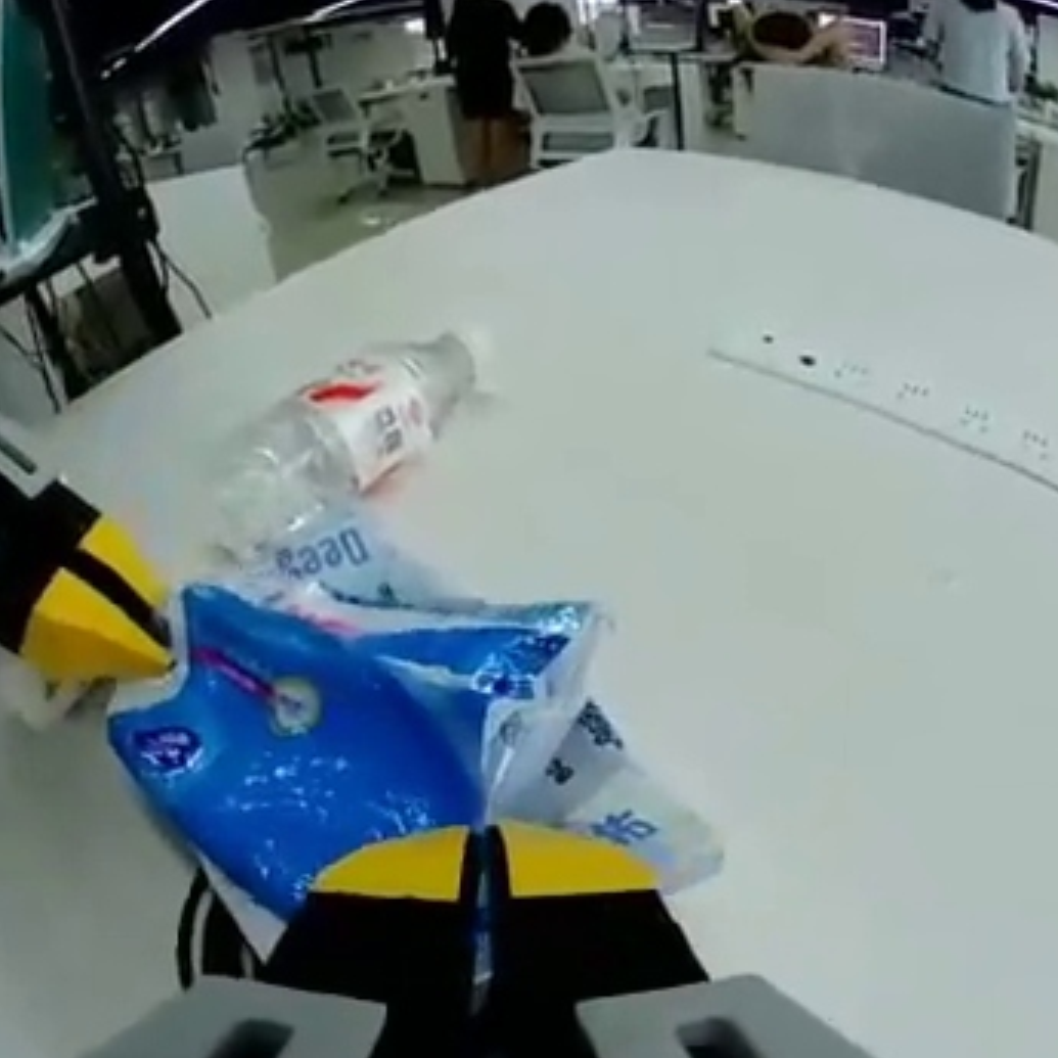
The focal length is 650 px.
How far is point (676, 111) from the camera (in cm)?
271.3
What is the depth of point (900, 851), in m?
0.15
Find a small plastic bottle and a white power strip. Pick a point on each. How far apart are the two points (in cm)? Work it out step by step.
Small plastic bottle: at (363, 418), depth ~ 29.4 cm
White power strip: at (930, 409), depth ~ 29.8 cm
Gap across the image ~ 31.5 cm
Depth gap = 29.8 - 29.4 = 0.4 cm
Distance = sqrt(gap across the image**2 + depth gap**2) = sqrt(31.5**2 + 0.4**2) = 31.5 cm
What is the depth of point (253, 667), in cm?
18.7
